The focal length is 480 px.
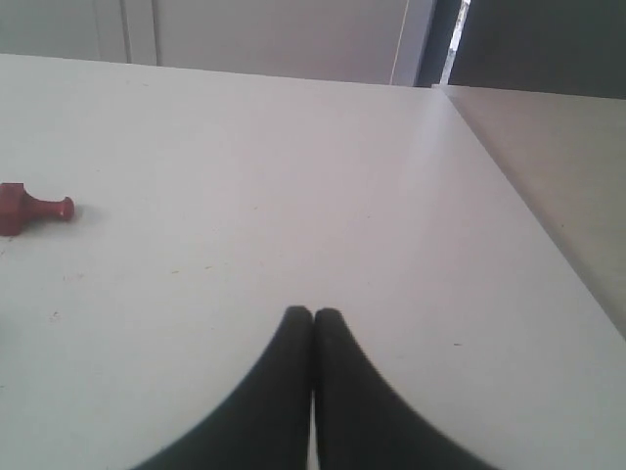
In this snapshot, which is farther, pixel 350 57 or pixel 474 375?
pixel 350 57

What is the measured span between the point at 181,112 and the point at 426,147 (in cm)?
29.6

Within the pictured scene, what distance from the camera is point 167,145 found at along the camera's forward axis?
0.515 m

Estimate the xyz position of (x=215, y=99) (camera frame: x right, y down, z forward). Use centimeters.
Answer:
(-12.4, -14.6, 62.2)

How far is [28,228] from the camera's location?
38.6 cm

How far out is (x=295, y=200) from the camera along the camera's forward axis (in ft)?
1.486

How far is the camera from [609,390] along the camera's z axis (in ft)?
1.010

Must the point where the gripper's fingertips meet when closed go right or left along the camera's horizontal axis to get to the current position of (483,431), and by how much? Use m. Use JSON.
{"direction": "right", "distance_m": 0.096}

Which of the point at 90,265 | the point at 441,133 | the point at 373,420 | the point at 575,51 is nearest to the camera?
the point at 373,420

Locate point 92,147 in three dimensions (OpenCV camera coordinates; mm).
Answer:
(-225, -67, 498)

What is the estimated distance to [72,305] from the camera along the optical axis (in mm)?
328

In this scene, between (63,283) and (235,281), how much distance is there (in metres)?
0.119

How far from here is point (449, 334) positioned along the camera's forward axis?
33.4 cm

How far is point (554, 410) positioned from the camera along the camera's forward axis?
0.960 ft

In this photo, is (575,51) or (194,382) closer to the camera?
(194,382)

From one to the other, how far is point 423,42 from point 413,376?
2.501 feet

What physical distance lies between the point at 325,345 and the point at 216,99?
56.7cm

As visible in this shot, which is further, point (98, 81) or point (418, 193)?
point (98, 81)

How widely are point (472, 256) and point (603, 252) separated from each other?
5.16 inches

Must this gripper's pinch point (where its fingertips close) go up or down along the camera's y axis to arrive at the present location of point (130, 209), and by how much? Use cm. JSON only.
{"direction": "up", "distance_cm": 3.7}

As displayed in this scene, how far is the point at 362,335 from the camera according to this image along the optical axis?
1.073ft

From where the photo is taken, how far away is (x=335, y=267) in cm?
38.0

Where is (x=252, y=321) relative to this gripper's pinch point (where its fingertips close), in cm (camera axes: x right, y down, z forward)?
(-4.2, 4.0, 20.8)

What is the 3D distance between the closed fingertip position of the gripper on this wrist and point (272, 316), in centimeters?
21.9

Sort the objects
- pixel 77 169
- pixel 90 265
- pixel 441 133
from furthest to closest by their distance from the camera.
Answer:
pixel 441 133 → pixel 77 169 → pixel 90 265

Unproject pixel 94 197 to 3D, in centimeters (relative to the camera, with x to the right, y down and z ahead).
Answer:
(-19.2, -1.3, 42.8)

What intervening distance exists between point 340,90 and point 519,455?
0.524 m
